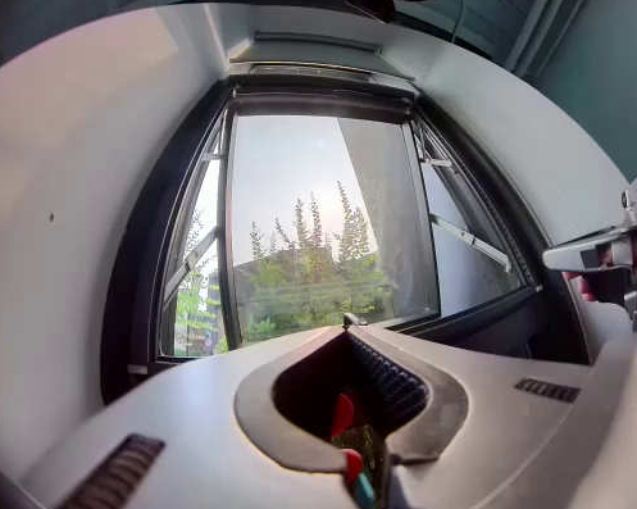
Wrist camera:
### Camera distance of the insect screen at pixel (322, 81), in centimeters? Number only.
51.2

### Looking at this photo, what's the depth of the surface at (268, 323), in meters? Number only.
0.570

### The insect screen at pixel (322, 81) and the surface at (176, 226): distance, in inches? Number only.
24.7

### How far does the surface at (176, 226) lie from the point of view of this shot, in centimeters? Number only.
28.4

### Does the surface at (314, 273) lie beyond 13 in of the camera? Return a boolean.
True

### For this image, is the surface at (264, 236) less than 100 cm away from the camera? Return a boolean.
True

